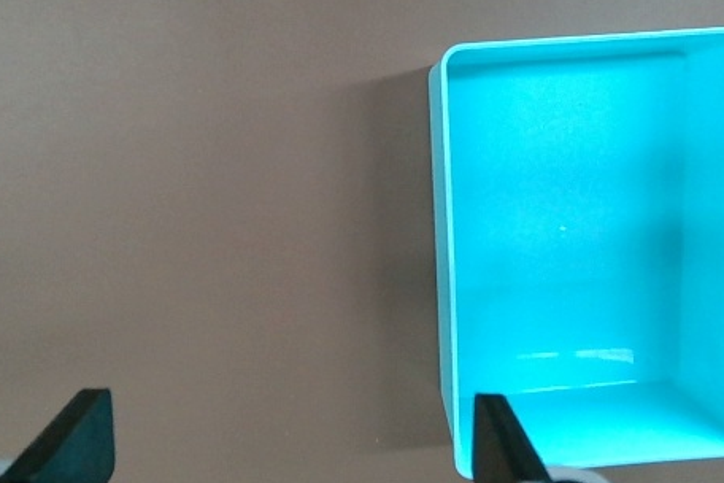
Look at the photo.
how far forward along the tool axis is the turquoise bin at (608,166) relative to the finger tips
1. 37 cm
2. 66 cm
-> 1
Need to align with the turquoise bin at (608,166): what's my horizontal and vertical correction?
1. 25 cm left, then 3 cm down
2. 25 cm right, then 3 cm up
3. 25 cm right, then 3 cm down
4. 25 cm left, then 3 cm up
-> 2
